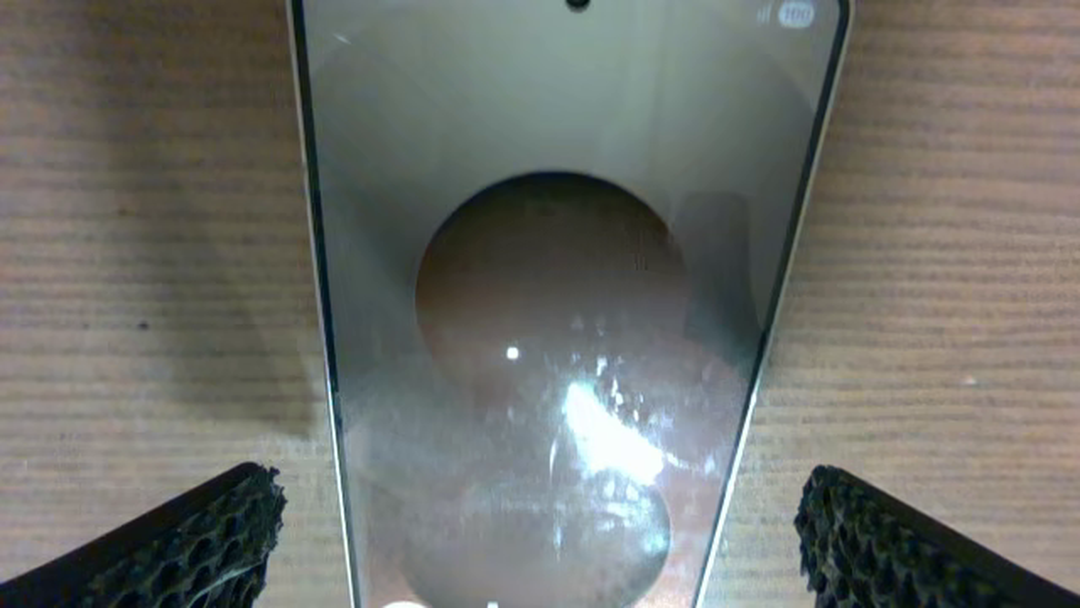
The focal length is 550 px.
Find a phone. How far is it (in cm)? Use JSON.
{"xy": [561, 144], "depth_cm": 9.0}
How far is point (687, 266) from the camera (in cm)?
10.0
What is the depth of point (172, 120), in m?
0.087
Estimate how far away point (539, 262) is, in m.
0.097
